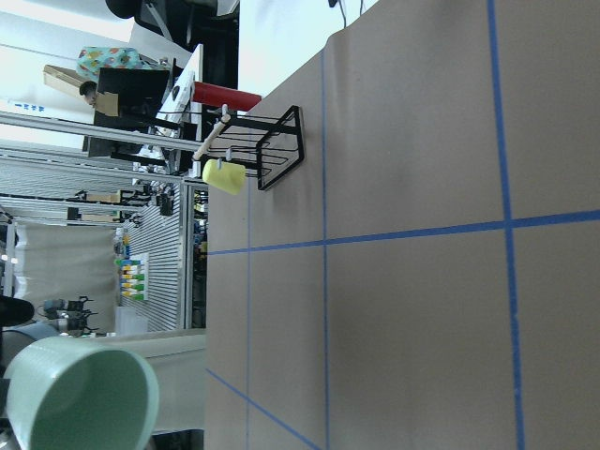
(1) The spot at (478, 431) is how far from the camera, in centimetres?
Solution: 51.4
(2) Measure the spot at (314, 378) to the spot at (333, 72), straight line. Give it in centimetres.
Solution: 60.3
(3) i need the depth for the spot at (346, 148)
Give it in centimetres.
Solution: 79.4
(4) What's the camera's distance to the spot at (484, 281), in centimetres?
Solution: 51.7
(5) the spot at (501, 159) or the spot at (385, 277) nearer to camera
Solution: spot at (501, 159)
